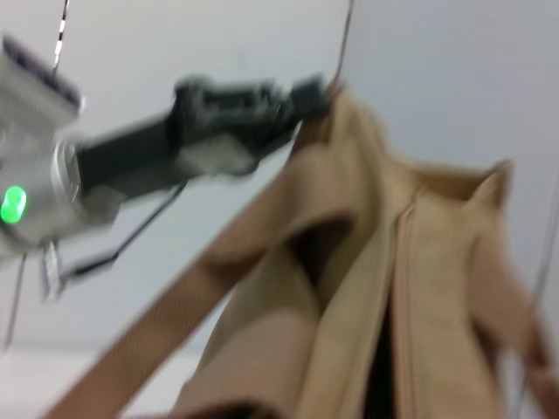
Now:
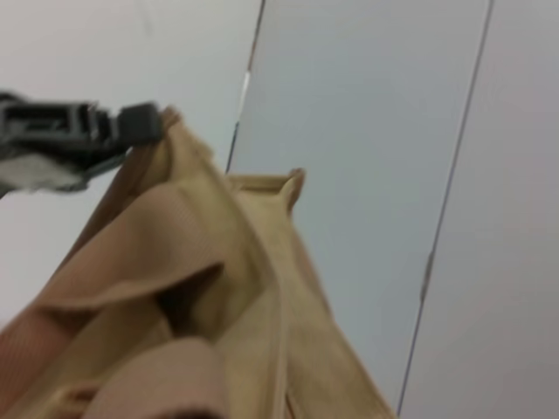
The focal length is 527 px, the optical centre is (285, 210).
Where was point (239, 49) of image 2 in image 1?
[329, 65]
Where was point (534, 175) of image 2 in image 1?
out of view
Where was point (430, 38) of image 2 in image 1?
[536, 40]
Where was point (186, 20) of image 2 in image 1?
[279, 41]
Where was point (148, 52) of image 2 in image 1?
[245, 74]
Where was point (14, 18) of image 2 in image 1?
[127, 50]
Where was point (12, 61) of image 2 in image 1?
[126, 90]
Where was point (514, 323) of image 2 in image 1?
out of view
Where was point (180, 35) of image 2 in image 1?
[274, 56]
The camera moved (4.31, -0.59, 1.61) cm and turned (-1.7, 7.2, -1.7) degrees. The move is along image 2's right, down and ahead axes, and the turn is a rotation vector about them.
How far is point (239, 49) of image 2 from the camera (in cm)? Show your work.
Same point in image 1: (329, 65)
Lens distortion: small
Without the rotation = (329, 65) rotated by (1.7, -7.2, 1.7) degrees = (267, 49)
Shift in x = 267 − 239 = 28 px
Pixels from centre = 267 − 285 = -18 px
Depth = (focal length × move right − pixels from centre × move ahead) ÷ shift = (527 × 4.31 − (-18) × 1.61) ÷ 28 = (2271.37 − (-28.98)) ÷ 28 = 2300.35 ÷ 28 = 82.2 cm
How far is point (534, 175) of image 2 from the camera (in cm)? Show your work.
Same point in image 1: out of view, so can't triangulate
Depth by eye ≈ 46.9 cm
